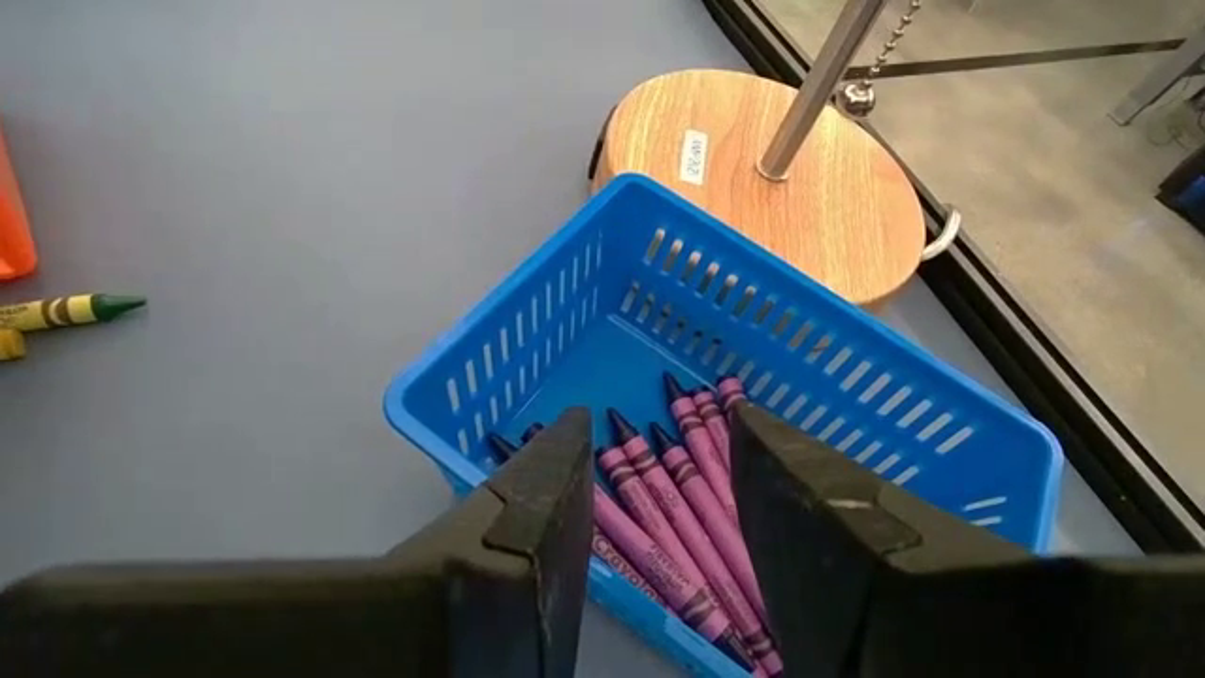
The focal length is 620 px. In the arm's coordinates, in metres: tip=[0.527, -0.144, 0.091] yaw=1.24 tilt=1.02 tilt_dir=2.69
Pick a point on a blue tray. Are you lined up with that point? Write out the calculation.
Blue tray: at (509, 368)
Spot straight below the gripper: (575, 581)
Gap right in the image ≈ -0.026 m
Gap up in the image ≈ 0.051 m
Image right, in the arm's axes = (cos(yaw), sin(yaw)) = (cos(1.24), sin(1.24)) = (0.325, 0.946)
Image up, in the arm's axes = (-sin(yaw), cos(yaw)) = (-0.946, 0.325)
Move = gap right × image right + gap up × image up = -0.026 × (0.325, 0.946) + 0.051 × (-0.946, 0.325) = (-0.057, -0.008) m
Target = tip + move = (0.527, -0.144) + (-0.057, -0.008) = (0.470, -0.152) m
Distance to move = √((-0.057)² + (-0.008)²) = 0.058 m
Lined up (within 0.02 m)? 0.058 ≥ 0.02, so no
